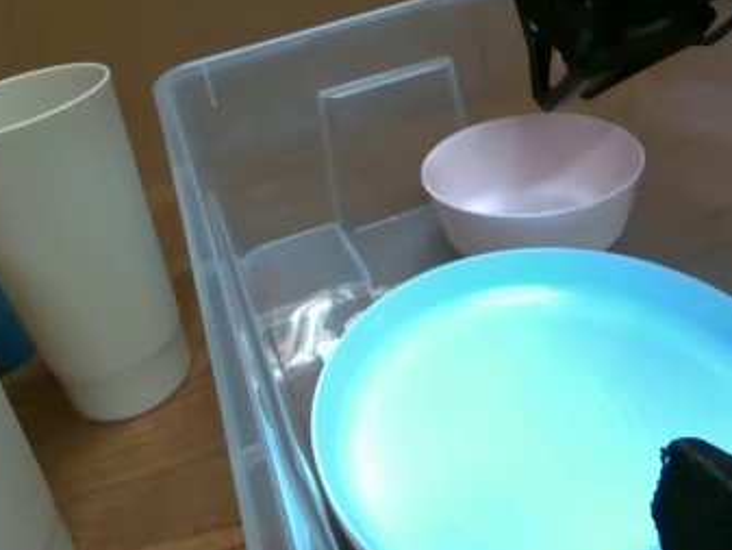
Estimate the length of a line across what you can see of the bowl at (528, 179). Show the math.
Real span ≈ 11.4 cm
Opposite edges: (424, 186), (637, 179)
Apparent span = √((637 - 424)² + (186 - 179)²) = 213 px
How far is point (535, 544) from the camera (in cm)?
24.5
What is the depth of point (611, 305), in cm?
32.9
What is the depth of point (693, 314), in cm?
30.6
